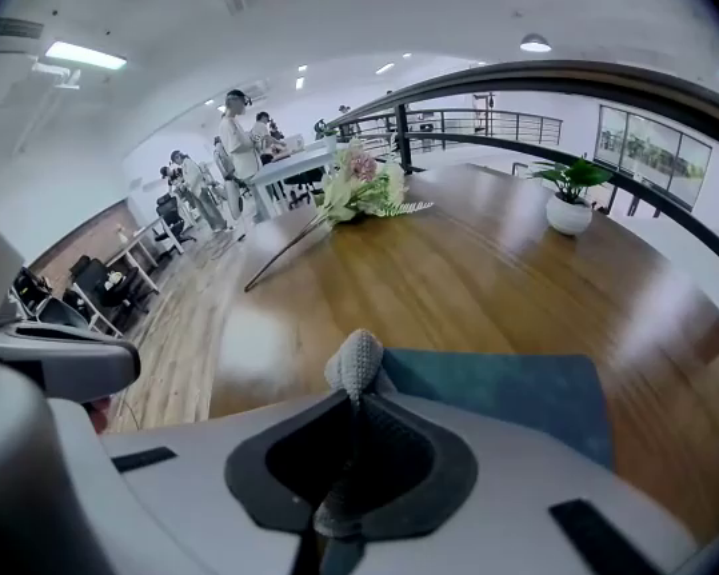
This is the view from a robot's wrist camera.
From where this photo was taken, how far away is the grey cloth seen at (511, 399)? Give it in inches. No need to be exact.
3
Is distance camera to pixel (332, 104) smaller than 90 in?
No
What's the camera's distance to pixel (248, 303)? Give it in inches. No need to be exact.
9
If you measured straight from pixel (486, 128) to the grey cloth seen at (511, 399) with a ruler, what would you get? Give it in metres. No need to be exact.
5.75
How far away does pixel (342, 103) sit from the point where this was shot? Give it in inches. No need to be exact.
121
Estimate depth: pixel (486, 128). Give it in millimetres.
3500
